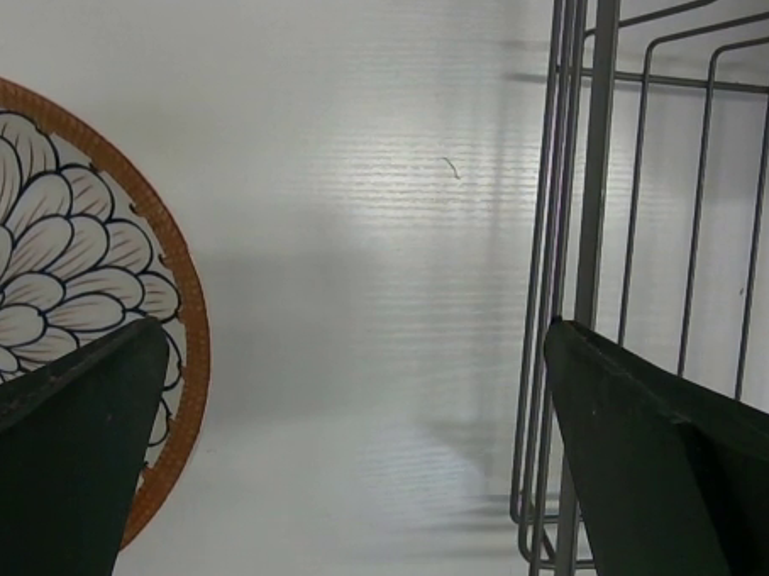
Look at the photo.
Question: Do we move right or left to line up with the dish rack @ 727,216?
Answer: Right, judging by the image.

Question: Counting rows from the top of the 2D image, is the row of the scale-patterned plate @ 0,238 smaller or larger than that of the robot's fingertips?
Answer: The row number is smaller for the scale-patterned plate @ 0,238.

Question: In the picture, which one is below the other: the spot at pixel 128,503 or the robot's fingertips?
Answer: In the picture, the spot at pixel 128,503 is below the robot's fingertips.

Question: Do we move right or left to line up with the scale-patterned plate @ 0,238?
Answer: Left, judging by the image.

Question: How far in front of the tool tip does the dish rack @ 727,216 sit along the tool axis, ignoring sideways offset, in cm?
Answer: Roughly 12.7 cm.

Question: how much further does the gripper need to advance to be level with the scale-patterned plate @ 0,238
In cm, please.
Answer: Something like 8.3 cm.

